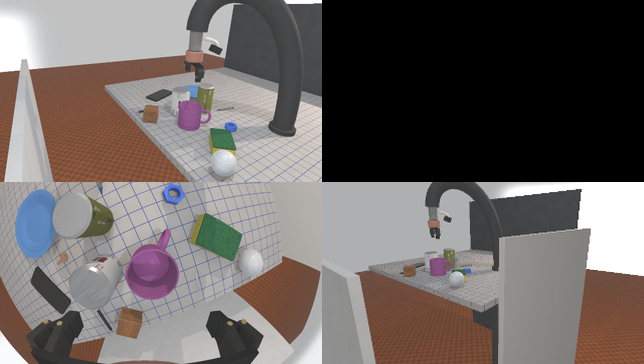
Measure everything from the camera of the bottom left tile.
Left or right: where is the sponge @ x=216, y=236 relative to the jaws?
My answer: right.
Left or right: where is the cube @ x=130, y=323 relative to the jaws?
My answer: left.
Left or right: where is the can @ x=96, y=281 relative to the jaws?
My answer: left.
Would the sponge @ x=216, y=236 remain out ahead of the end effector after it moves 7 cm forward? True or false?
true
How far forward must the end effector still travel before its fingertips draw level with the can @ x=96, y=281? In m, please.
0.08 m forward.
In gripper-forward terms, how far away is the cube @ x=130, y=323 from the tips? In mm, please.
141 mm.
